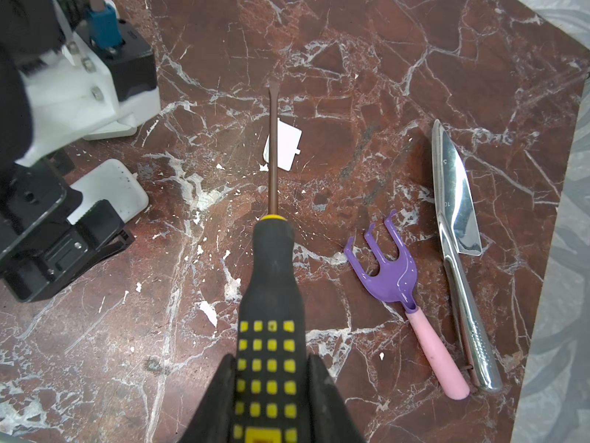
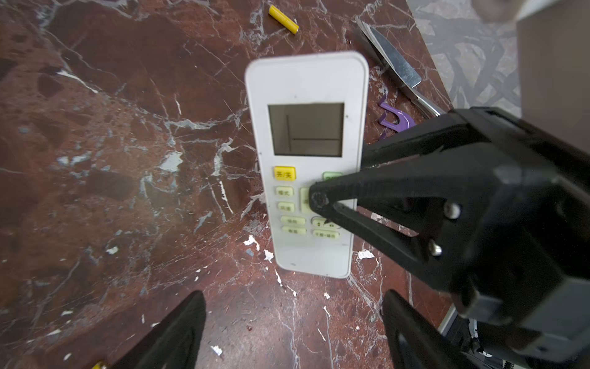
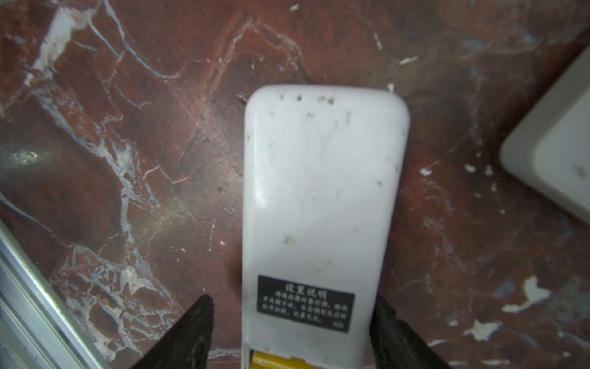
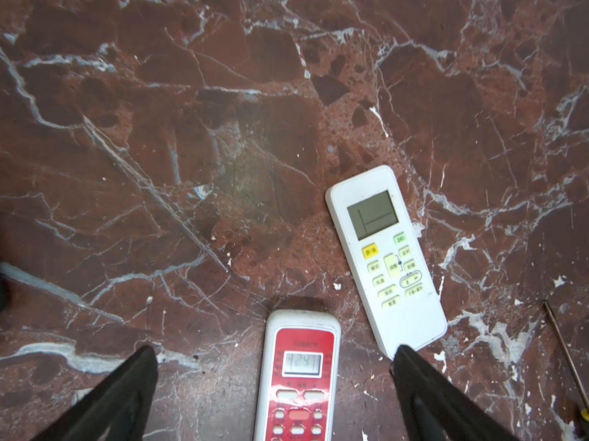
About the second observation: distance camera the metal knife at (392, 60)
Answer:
Somewhere near 351 mm.
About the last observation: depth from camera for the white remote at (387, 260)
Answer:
Roughly 190 mm.
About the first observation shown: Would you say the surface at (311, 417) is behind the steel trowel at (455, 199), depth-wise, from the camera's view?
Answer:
No.
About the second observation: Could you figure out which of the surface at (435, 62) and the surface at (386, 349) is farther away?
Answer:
The surface at (435, 62) is further.
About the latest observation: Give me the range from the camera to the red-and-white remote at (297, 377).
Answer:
173 mm.
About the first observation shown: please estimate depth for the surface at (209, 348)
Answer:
Estimated at 247 mm.
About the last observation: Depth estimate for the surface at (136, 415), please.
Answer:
Somewhere near 80 mm.
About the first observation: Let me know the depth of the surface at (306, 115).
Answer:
About 302 mm from the camera.
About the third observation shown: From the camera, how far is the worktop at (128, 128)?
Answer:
I'd say 99 mm.
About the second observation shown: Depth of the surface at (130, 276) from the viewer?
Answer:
About 161 mm from the camera.
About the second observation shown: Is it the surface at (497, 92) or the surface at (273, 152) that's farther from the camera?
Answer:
My answer is the surface at (497, 92).
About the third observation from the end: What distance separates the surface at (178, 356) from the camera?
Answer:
Approximately 78 mm.
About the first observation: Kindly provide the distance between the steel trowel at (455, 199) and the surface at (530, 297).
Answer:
It comes to 177 mm.
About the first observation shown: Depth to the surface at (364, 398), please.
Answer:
The depth is 289 mm.
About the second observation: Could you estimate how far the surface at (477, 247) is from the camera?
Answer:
83 mm from the camera.
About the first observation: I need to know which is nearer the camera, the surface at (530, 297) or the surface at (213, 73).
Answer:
Pretty sure it's the surface at (213, 73).
